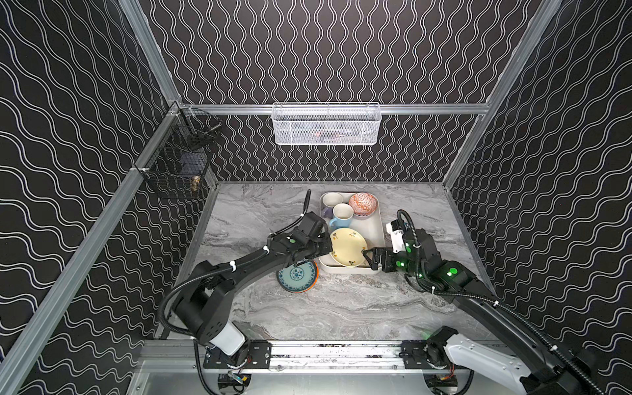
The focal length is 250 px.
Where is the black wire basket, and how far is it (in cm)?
(177, 164), 94.8 cm
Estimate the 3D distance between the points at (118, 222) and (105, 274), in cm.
14.1
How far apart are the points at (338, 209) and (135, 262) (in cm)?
70.2
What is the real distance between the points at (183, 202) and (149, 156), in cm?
29.8
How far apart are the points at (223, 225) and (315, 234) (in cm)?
55.2
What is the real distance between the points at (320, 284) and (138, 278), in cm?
58.3
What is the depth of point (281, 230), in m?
0.69
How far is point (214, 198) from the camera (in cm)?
117.6
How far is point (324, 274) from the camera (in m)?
0.92
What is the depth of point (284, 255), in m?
0.59
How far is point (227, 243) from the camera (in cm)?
99.5
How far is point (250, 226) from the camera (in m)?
1.08
